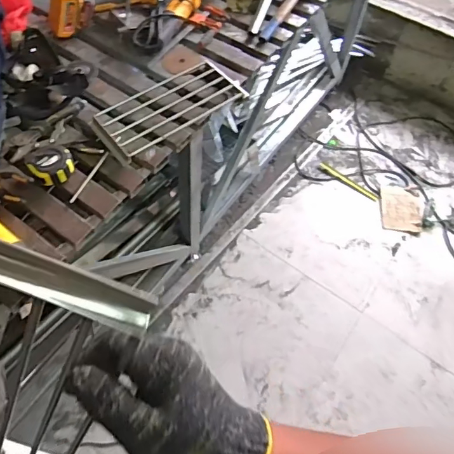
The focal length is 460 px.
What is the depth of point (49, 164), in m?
0.944
